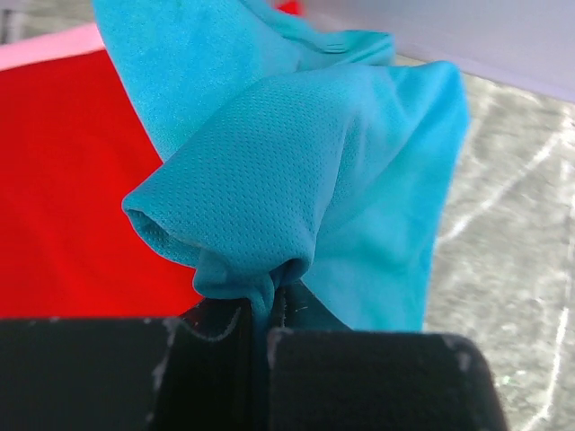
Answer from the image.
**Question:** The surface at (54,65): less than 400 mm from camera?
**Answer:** Yes.

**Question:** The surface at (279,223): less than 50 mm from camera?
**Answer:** No.

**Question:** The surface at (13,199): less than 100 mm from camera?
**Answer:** No.

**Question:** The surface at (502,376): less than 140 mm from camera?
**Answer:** No.

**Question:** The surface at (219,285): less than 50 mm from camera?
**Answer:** No.

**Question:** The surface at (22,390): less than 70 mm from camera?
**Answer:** Yes.

